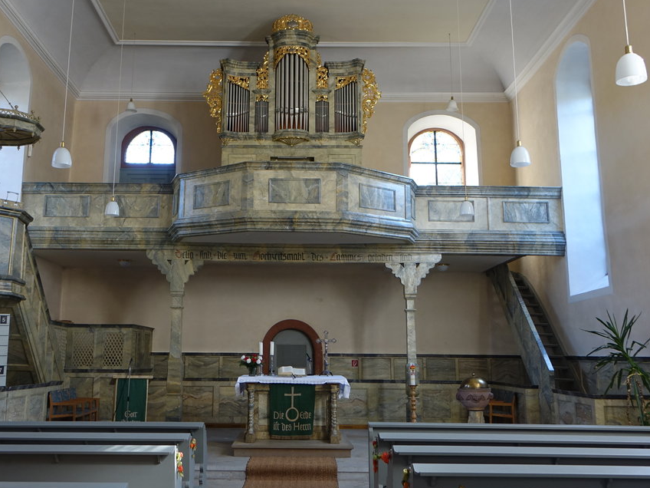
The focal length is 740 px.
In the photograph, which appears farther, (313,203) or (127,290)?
(127,290)

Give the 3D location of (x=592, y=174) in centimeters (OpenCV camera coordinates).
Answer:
(505, -132, 1422)

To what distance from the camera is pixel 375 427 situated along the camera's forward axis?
8.62 m

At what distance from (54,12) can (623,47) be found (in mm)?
10630

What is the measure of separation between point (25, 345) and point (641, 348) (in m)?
9.67

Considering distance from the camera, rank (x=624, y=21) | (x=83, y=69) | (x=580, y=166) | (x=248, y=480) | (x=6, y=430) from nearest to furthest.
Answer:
(x=6, y=430), (x=248, y=480), (x=624, y=21), (x=580, y=166), (x=83, y=69)

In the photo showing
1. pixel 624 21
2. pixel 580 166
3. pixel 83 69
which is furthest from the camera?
pixel 83 69

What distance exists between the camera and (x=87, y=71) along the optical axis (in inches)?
677

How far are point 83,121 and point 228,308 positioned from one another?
5.69m

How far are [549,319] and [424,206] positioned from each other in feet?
11.6

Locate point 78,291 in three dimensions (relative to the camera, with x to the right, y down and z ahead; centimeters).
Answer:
(-570, 109, 1685)

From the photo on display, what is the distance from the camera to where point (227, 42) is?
16910mm

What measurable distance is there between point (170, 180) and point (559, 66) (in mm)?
9048

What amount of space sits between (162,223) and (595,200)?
8.20 metres

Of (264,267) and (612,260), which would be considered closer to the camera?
(612,260)

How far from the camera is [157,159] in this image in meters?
17.7

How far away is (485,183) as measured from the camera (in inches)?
697

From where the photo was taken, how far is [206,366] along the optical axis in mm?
16690

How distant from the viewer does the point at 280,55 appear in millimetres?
15048

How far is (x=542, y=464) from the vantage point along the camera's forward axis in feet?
18.4

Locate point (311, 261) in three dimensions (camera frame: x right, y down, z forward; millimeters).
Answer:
(-264, 328, 14263)

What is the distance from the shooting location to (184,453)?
722cm

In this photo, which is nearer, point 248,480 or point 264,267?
point 248,480
